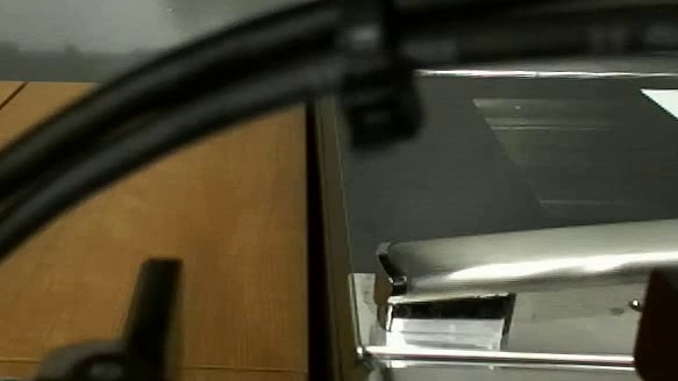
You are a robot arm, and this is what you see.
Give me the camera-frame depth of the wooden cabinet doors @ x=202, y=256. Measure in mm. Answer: 636 mm
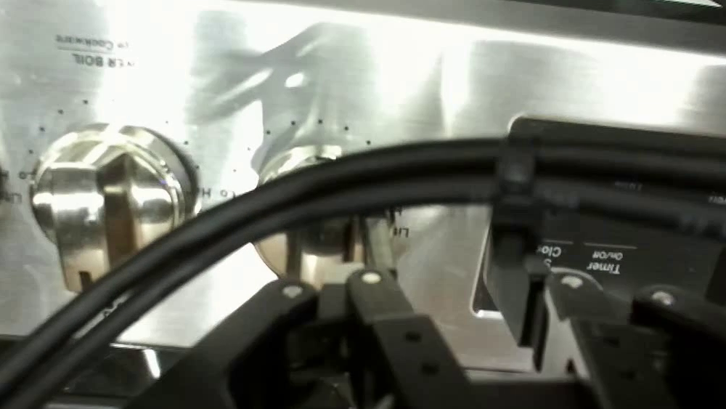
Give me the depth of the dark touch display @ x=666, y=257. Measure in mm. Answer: 212 mm
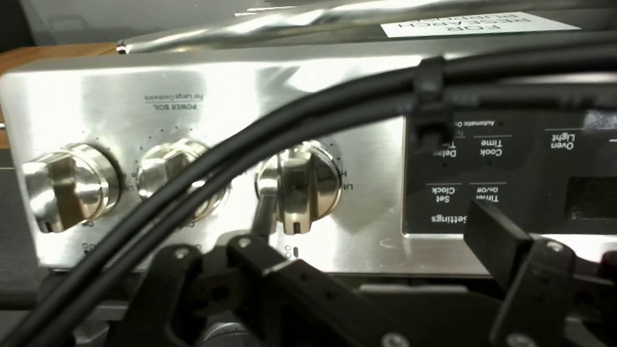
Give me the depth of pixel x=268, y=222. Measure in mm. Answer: 131 mm
